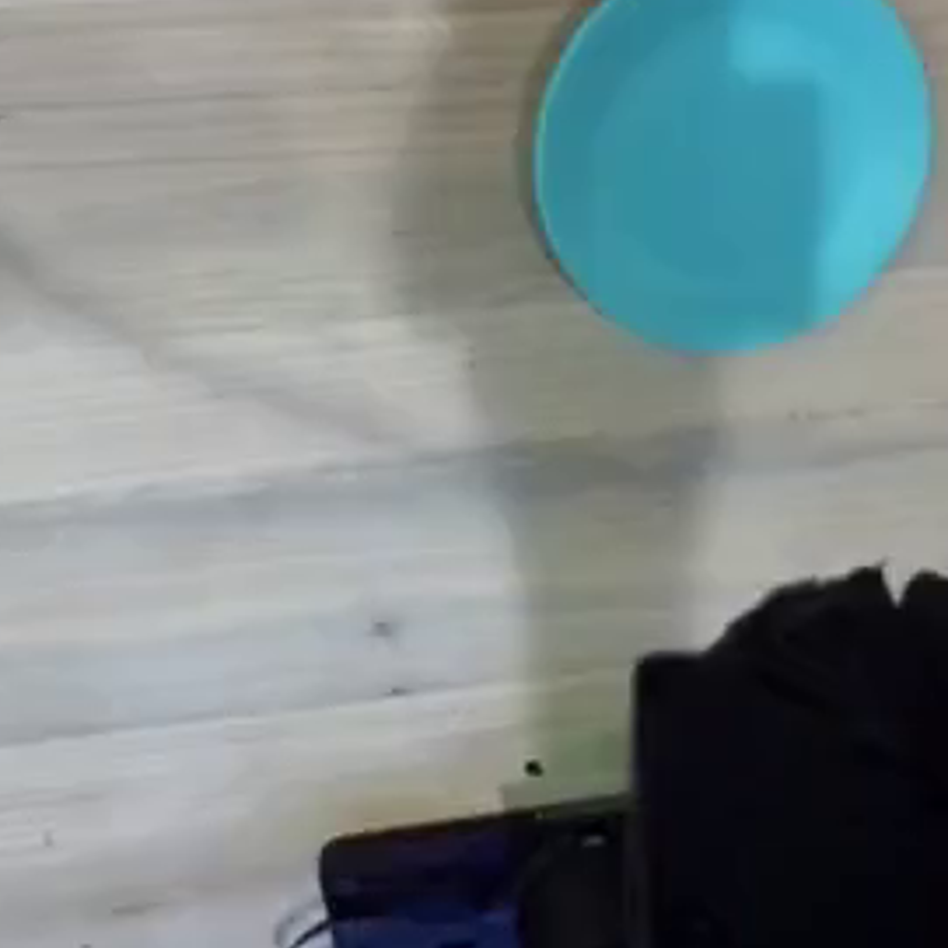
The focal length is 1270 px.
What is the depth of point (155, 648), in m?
0.419
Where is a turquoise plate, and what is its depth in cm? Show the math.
Position in the image: (729, 138)
Endpoints: (592, 5), (869, 282)
Apparent size = sqrt((869 - 592)^2 + (282 - 5)^2) = 392 px
True size ≈ 11.5 cm
Distance from the camera = focal length * true size / apparent size = 1270 * 11.5 / 392 = 37.3 cm
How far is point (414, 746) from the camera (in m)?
0.454
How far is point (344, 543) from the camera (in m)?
0.411
